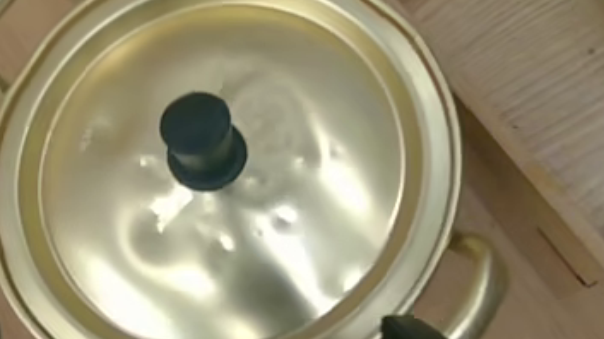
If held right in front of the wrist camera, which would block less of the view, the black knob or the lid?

the black knob

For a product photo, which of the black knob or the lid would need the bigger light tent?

the lid

